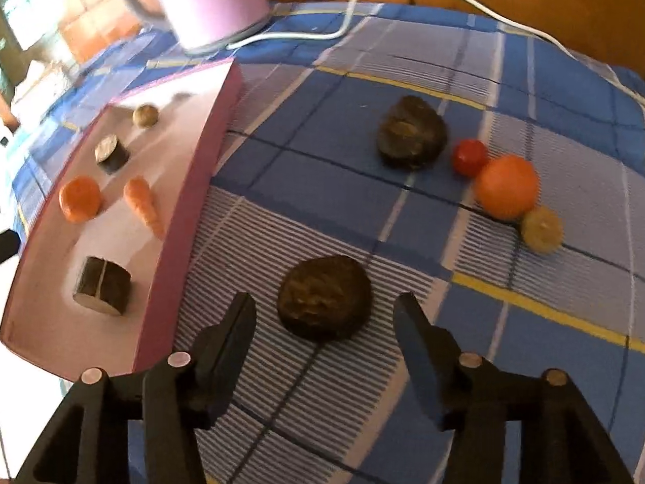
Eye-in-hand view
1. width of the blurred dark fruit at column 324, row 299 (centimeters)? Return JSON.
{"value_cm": 4.2}
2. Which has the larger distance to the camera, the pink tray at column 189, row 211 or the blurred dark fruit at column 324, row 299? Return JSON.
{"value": "pink tray"}
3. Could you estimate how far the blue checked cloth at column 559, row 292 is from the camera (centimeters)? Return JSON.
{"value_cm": 13.3}
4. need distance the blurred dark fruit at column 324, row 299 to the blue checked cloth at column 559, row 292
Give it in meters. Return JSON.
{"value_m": 0.131}
